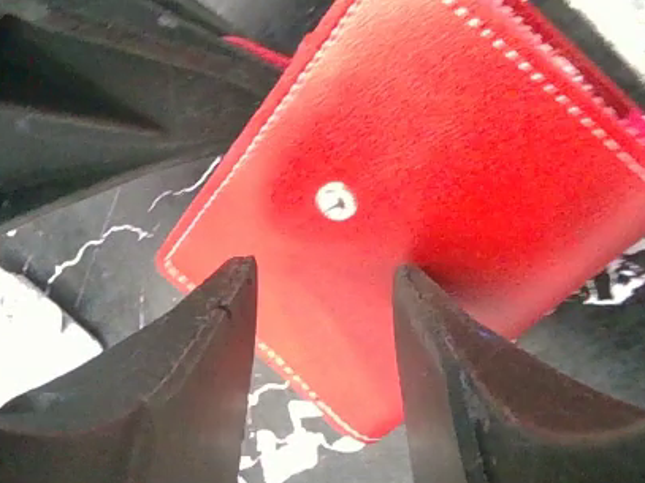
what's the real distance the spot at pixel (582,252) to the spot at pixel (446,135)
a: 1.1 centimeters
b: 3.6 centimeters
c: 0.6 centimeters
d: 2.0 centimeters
b
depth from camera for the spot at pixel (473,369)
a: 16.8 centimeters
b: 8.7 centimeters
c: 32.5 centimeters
b
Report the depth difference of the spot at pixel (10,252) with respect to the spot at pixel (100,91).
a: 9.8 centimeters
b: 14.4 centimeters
b
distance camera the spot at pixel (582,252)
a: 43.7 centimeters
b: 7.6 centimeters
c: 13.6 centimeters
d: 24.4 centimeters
c
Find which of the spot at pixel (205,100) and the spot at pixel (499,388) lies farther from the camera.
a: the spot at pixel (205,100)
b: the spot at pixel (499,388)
a
